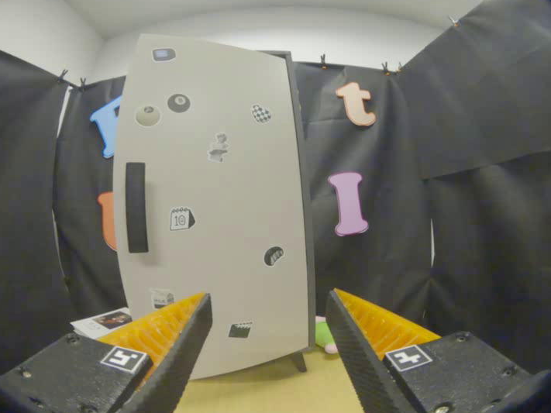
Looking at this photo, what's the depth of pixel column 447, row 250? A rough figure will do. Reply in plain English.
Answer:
The depth of pixel column 447, row 250 is 949 mm.
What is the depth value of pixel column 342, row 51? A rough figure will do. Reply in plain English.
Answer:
Looking through the camera, pixel column 342, row 51 is about 1244 mm away.
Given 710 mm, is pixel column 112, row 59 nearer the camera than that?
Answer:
No.
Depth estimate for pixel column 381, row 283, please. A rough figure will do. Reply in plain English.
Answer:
Relative to the camera, pixel column 381, row 283 sits at a depth of 1055 mm.
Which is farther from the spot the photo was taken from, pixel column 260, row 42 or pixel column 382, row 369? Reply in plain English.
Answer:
Between pixel column 260, row 42 and pixel column 382, row 369, the more distant from the lens is pixel column 260, row 42.
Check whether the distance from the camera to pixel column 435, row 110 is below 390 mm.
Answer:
No.
